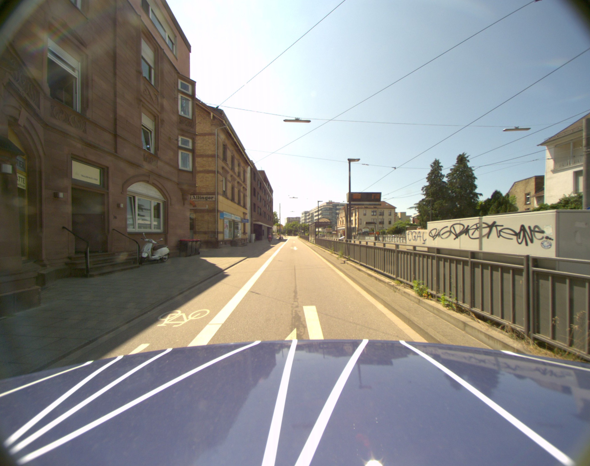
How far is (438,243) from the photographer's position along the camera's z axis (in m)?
3.66

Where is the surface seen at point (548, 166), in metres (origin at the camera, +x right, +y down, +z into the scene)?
(24.52, -6.43, 20.26)

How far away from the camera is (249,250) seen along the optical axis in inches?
807

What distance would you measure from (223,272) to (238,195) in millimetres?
20127

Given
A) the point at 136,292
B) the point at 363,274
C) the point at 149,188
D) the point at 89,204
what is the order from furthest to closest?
1. the point at 149,188
2. the point at 89,204
3. the point at 363,274
4. the point at 136,292

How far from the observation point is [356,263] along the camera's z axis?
829 centimetres

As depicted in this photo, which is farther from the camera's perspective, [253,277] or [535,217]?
[535,217]

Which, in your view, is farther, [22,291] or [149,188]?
[149,188]

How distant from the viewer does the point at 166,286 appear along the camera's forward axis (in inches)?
255

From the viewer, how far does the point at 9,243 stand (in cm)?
383

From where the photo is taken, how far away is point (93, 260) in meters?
7.37

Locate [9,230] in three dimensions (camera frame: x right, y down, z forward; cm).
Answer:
(-523, -5, 383)

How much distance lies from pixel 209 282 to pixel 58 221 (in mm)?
4800

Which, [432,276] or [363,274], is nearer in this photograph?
[432,276]

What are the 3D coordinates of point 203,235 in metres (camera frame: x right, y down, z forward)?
(-8.88, 0.25, 20.25)

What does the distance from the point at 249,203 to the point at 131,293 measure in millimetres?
30447

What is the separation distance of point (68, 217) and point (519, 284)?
10691 mm

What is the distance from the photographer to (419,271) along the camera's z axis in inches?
159

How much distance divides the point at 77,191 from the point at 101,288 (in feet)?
11.7

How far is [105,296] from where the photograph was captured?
17.5 ft

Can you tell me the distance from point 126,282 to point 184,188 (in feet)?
26.2

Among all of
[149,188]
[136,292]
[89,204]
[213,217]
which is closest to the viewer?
[136,292]

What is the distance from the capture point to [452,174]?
40.2 metres
